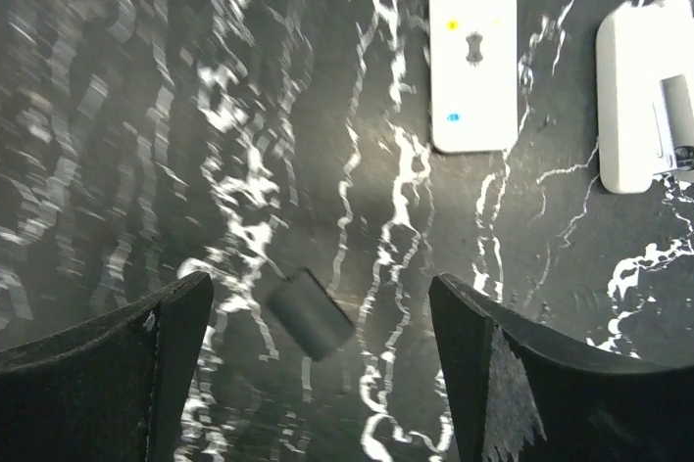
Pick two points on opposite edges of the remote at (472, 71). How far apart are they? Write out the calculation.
Actual span: about 4.9 cm
Edges: (431, 72), (517, 71)
Span in pixels = sqrt((517 - 431)^2 + (72 - 71)^2) = 86 px
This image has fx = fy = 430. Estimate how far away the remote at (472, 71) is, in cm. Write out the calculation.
Depth = focal length * actual span / span in pixels = 430 * 4.9 / 86 = 24.5 cm
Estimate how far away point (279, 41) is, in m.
0.278
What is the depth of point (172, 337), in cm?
11.4
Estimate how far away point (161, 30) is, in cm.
28.5
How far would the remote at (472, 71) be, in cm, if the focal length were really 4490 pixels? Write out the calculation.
Depth = focal length * actual span / span in pixels = 4490 * 4.9 / 86 = 255.8 cm
